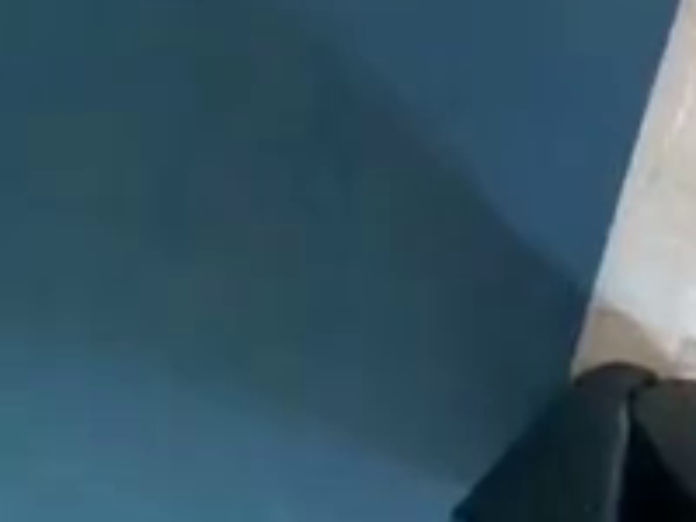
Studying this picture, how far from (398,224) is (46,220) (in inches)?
1.14

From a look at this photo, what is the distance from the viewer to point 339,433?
108mm

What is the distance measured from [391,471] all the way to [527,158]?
3.3 cm

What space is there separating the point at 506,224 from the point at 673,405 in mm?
22

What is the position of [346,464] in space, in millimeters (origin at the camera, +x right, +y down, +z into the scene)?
(0, 19, 109)

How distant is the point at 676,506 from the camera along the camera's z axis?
7.9cm

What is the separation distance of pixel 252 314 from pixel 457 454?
2.4 centimetres

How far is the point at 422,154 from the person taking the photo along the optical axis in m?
0.097

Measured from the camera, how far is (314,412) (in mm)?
107

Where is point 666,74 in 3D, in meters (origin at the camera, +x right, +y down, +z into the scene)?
(0.028, -0.016, 0.096)

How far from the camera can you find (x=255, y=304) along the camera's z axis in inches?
4.02

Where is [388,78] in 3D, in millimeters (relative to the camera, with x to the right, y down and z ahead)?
(4, -15, 94)

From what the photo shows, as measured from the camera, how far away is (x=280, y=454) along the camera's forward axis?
4.26 inches

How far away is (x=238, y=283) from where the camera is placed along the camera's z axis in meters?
0.101

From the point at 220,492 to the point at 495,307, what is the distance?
31 millimetres

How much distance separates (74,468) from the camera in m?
0.107

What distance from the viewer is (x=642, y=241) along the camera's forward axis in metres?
0.102
